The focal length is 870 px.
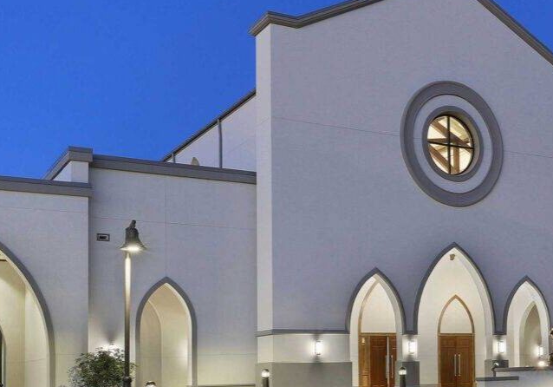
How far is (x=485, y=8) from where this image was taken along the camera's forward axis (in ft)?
101

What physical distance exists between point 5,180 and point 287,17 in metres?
9.54

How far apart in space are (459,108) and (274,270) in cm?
898

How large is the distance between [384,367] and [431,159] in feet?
23.3

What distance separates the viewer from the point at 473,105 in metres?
29.7

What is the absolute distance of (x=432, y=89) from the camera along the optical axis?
1135 inches

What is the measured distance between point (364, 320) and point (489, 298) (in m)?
4.12

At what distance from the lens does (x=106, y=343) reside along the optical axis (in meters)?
24.1

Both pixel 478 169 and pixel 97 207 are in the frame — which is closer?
pixel 97 207

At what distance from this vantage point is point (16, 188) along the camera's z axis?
75.6 ft

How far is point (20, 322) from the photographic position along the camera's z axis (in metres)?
27.2

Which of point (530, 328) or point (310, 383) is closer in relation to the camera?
point (310, 383)

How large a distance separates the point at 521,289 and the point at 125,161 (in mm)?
14865

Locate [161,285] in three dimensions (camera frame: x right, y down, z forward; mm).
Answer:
(-3327, 2649, 25180)

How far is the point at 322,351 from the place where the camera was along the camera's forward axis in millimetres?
25538

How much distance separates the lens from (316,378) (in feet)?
83.4

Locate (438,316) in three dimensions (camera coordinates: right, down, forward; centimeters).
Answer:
(557, 423, 3036)

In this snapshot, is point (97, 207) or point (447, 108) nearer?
point (97, 207)

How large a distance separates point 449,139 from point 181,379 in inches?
466

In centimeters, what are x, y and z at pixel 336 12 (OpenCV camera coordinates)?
(185, -557, 2713)

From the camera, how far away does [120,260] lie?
24.6 m
